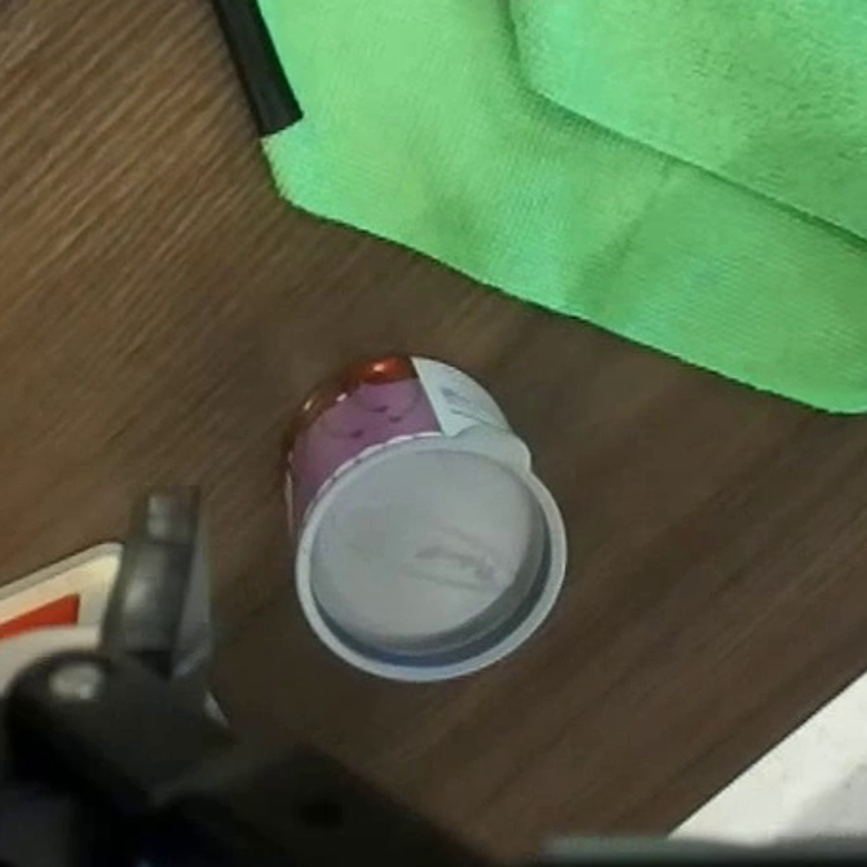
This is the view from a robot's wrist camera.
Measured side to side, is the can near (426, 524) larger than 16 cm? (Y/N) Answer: N
